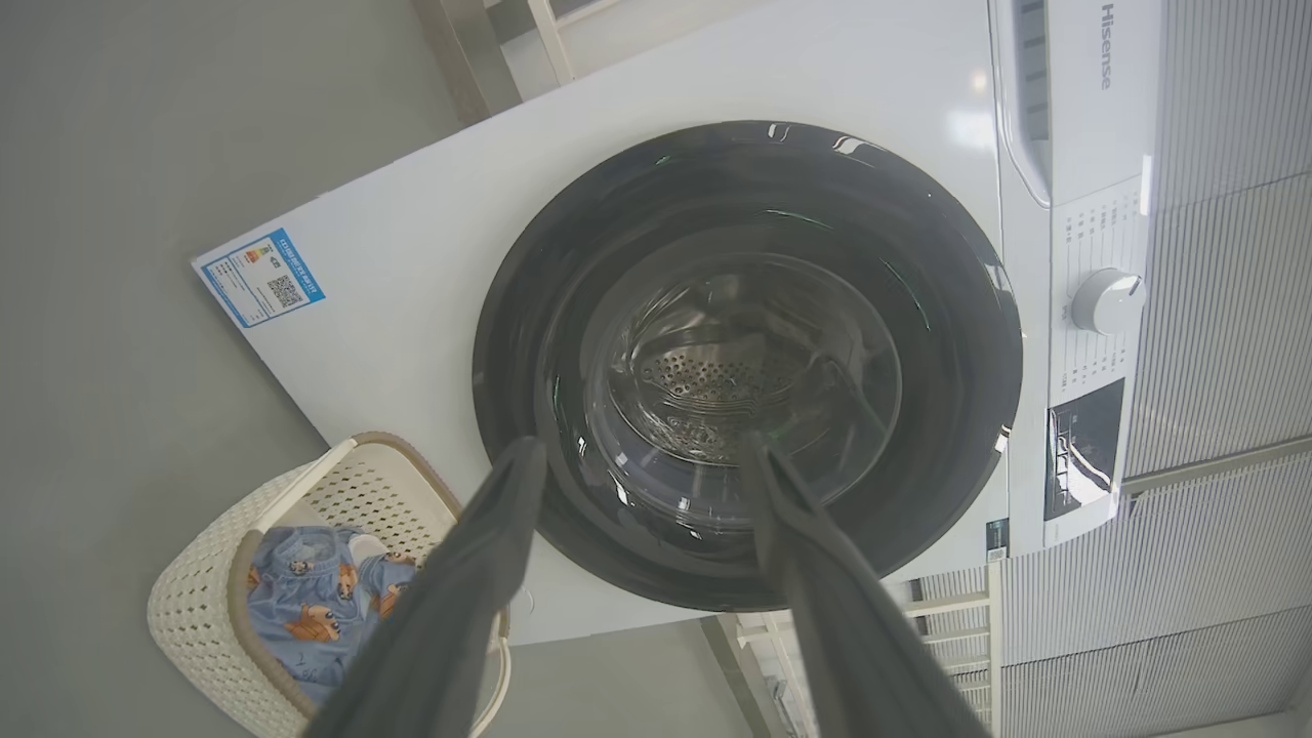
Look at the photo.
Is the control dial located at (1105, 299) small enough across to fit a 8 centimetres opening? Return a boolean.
true
